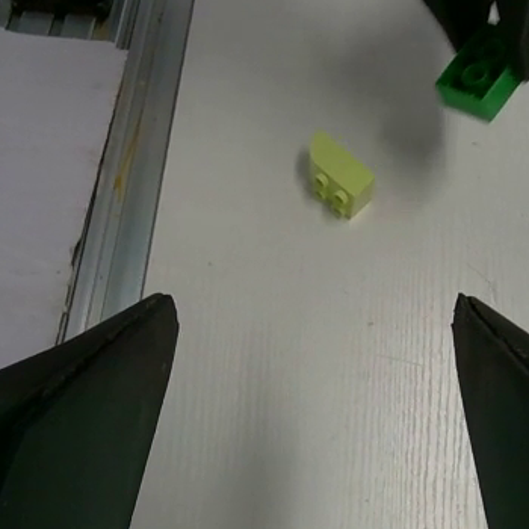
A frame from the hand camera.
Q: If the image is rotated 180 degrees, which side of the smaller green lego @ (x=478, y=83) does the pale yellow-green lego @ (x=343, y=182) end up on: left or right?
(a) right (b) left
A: a
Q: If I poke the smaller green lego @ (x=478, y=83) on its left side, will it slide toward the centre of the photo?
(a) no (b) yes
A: a
